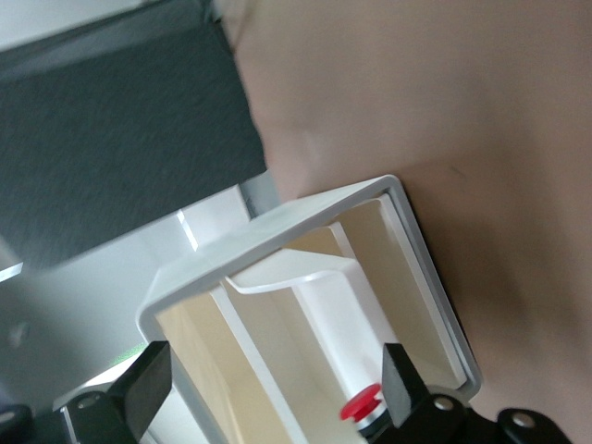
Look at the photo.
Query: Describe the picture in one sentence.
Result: A robot gripper's black fingers reach over a white bin with compartments inside, where a small round red-topped object sits near the right finger.
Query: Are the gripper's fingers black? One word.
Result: Yes
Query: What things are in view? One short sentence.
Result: A white divided bin, a small red-topped object, black gripper fingers, a dark grey panel and a brownish surface.
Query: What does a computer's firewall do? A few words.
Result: Filters network traffic
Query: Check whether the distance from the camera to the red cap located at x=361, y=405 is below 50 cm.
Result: yes
